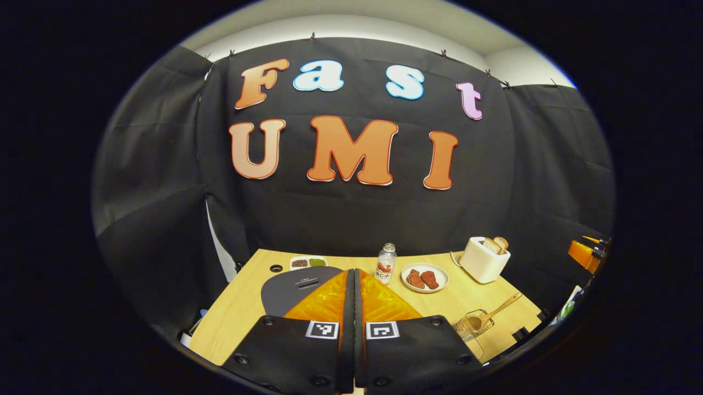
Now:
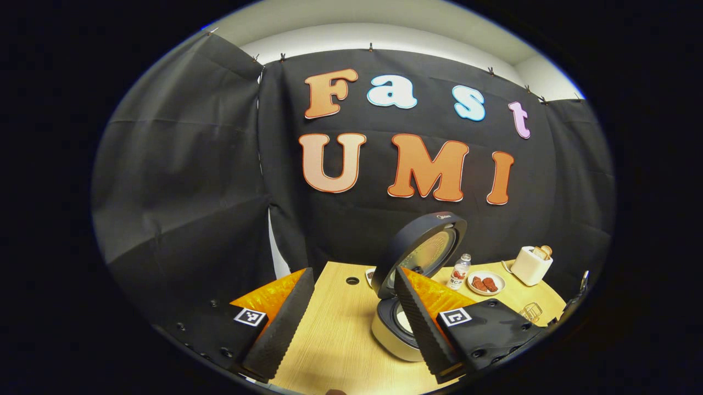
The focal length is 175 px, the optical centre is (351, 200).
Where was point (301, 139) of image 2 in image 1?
[230, 129]
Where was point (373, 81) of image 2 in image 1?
[303, 68]
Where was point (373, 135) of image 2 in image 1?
[294, 120]
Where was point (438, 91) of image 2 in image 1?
[369, 72]
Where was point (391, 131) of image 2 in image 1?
[313, 115]
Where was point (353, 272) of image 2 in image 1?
[280, 260]
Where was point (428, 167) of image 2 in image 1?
[350, 149]
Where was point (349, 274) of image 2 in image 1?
[275, 261]
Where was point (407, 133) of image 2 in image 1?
[327, 115]
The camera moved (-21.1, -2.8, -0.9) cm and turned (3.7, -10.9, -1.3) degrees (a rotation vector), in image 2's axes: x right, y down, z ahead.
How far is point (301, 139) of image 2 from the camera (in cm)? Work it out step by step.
In image 1: (230, 129)
Lens distortion: too large to triangulate
Depth by eye: about 82.1 cm
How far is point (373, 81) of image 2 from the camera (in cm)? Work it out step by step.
In image 1: (303, 68)
Lens distortion: too large to triangulate
Depth by eye: about 67.8 cm
